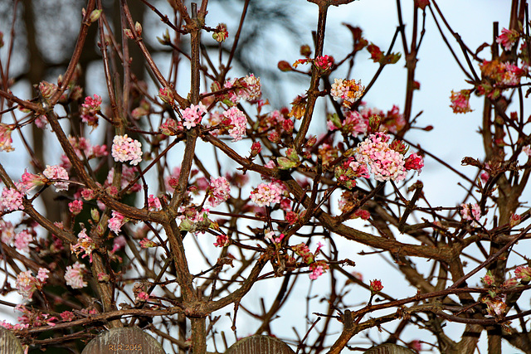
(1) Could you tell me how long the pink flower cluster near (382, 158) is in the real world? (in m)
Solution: The real-world length of the pink flower cluster near (382, 158) comes to approximately 0.059 m.
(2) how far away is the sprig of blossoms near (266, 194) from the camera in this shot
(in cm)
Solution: The sprig of blossoms near (266, 194) lies at roughly 96.5 cm from the camera.
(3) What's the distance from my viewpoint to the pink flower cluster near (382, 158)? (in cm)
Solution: Relative to the camera, the pink flower cluster near (382, 158) sits at a depth of 88.6 cm.
